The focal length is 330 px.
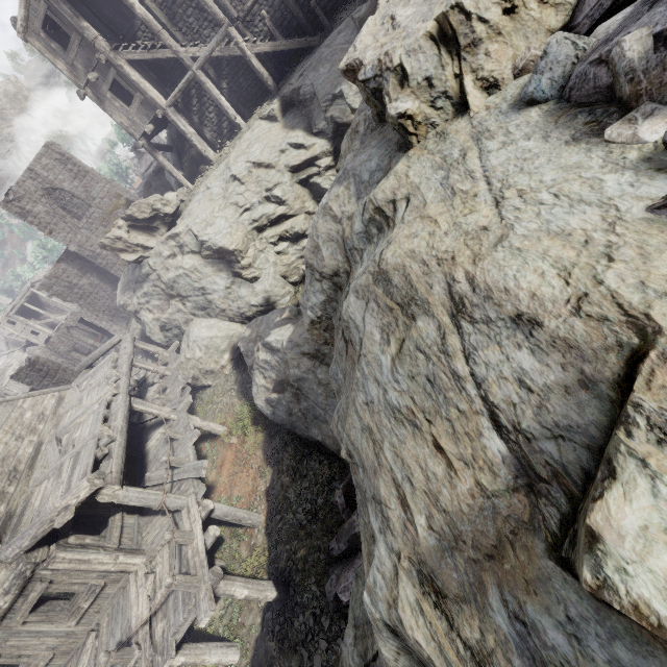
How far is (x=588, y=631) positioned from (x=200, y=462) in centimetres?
1064

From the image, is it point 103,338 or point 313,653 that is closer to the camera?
point 313,653

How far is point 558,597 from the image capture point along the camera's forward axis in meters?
1.32

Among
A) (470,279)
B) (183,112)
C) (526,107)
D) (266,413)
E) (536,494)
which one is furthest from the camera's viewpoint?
(183,112)

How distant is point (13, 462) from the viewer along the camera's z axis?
10102 mm

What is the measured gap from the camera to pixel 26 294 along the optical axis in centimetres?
4578

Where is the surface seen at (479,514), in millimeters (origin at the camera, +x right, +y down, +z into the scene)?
(725, 895, 1650)

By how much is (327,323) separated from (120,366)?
13.4 metres

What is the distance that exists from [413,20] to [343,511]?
875 cm

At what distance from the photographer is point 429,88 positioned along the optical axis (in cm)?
281

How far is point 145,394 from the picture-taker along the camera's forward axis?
1778 cm

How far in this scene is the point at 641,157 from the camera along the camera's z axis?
5.15ft

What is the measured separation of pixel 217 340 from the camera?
52.9ft

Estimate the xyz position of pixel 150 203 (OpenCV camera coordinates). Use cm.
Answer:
(-847, -601, 1545)

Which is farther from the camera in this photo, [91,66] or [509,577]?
[91,66]

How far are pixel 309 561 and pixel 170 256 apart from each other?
14.2 meters

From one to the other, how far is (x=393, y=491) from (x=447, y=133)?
9.10 feet

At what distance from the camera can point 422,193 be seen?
2.62 metres

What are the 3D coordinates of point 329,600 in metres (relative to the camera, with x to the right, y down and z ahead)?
(-0.08, 6.14, 7.66)

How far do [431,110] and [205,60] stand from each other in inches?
689

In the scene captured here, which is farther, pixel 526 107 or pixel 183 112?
pixel 183 112

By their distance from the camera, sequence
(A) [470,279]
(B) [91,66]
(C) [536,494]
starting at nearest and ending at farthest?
(C) [536,494] → (A) [470,279] → (B) [91,66]

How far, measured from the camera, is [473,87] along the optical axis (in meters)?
2.67
